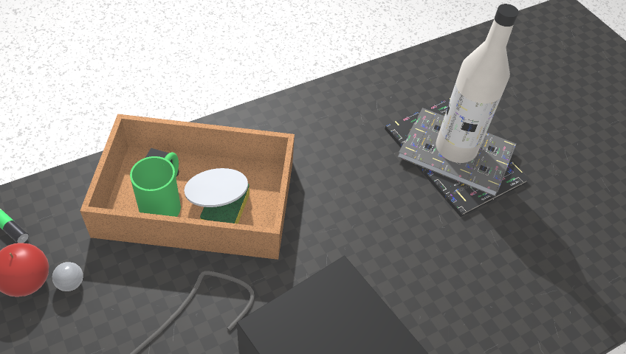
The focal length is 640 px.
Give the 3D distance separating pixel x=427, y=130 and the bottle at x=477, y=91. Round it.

Just about 0.19 meters.

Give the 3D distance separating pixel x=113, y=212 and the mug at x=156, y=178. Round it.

Just about 0.10 meters.

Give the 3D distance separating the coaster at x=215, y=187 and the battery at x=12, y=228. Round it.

Just about 0.32 meters.

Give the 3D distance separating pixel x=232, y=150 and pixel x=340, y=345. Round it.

Just about 0.42 meters.

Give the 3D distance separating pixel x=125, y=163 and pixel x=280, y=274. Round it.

Just about 0.34 meters.

